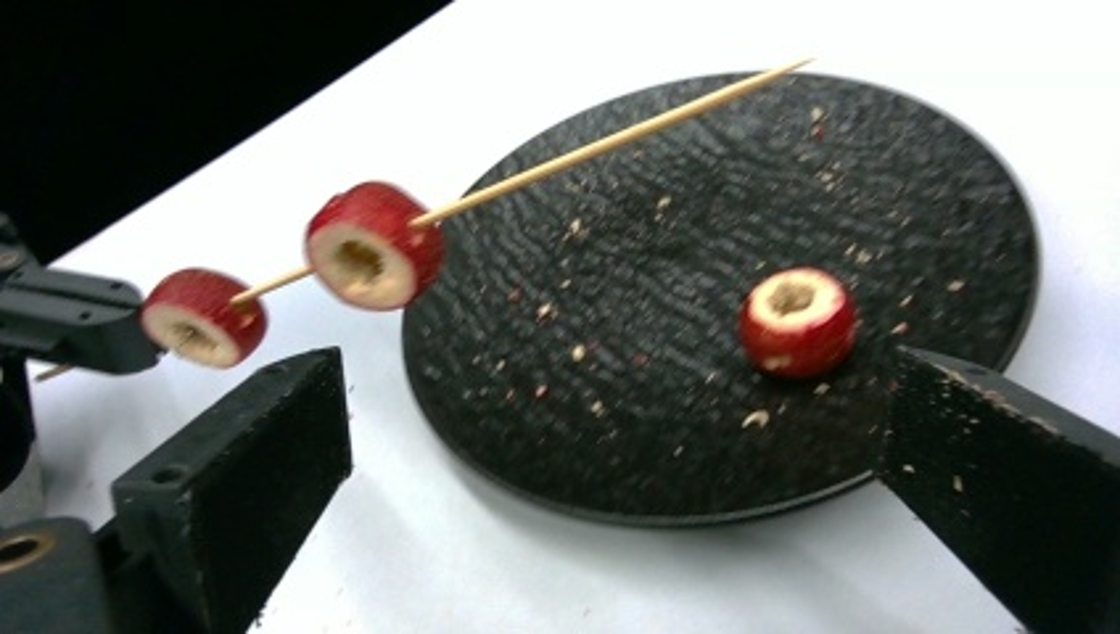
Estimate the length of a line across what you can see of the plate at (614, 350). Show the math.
Actual span ≈ 18.6 cm
Opposite edges: (444, 440), (1023, 195)
Span in the image = √((1023 - 444)² + (440 - 195)²) = 629 px
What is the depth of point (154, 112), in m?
0.636
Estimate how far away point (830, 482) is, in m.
0.131
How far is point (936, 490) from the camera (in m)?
0.080
